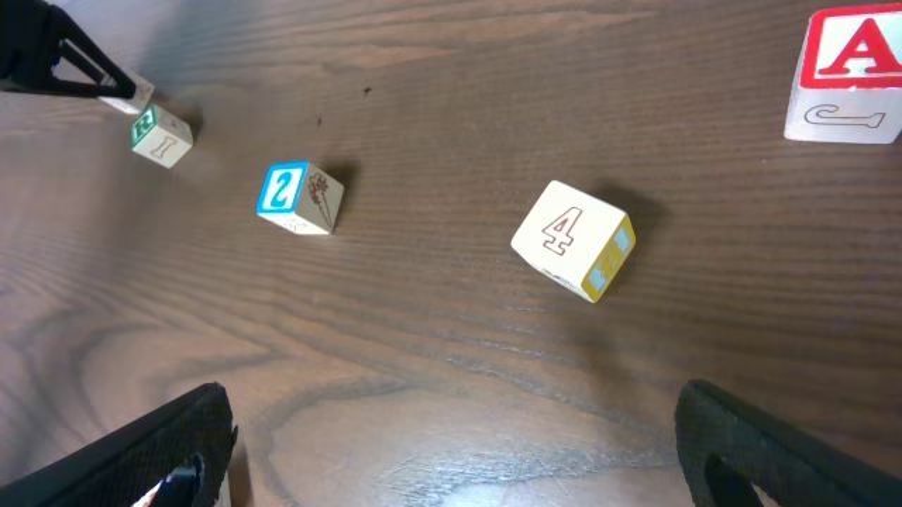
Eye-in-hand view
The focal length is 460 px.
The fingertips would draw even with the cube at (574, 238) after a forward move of 73 mm.
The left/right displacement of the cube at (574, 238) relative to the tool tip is 44 mm to the right.
